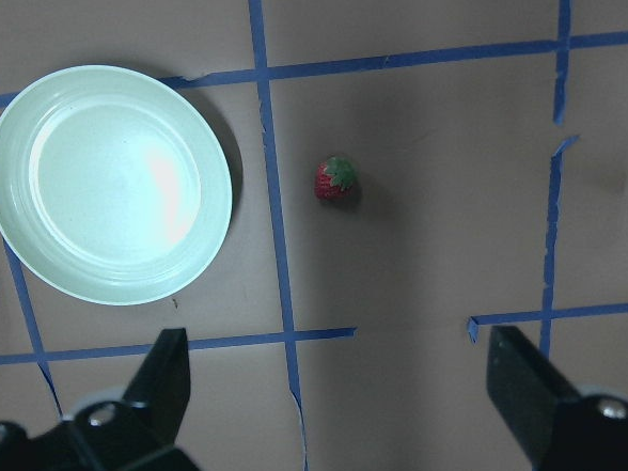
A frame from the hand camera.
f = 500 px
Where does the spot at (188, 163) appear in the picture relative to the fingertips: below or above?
In the picture, the spot at (188, 163) is above the fingertips.

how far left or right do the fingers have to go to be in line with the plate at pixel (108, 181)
I'd say 17.8 cm left.

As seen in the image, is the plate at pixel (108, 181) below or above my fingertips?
In the image, the plate at pixel (108, 181) is above the fingertips.

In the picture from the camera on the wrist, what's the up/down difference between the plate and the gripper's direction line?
1.6 cm up in the tool frame.

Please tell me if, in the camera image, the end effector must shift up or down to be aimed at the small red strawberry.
Up, toward the small red strawberry.

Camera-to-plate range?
Roughly 41.6 cm from the viewpoint.

